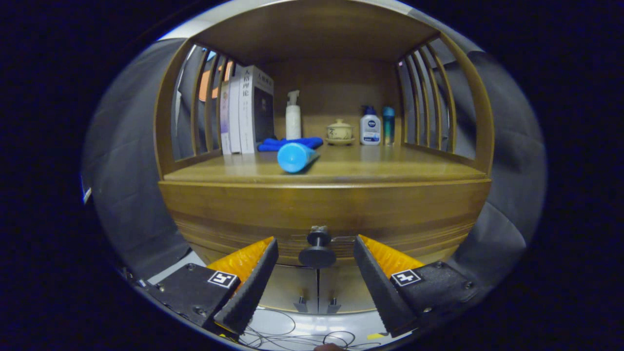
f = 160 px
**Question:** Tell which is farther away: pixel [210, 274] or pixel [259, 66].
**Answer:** pixel [259, 66]

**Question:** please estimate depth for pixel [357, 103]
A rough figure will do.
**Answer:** 429 millimeters

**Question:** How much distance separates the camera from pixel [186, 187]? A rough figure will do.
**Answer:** 162 millimeters

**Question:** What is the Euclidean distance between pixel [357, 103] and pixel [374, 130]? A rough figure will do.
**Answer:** 121 millimeters

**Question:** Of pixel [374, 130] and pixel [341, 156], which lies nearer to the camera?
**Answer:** pixel [341, 156]

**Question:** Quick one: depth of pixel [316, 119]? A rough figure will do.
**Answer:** 455 millimeters

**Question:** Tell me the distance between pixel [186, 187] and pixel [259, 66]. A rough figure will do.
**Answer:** 543 millimeters

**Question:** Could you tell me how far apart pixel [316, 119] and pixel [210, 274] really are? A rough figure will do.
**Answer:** 486 millimeters

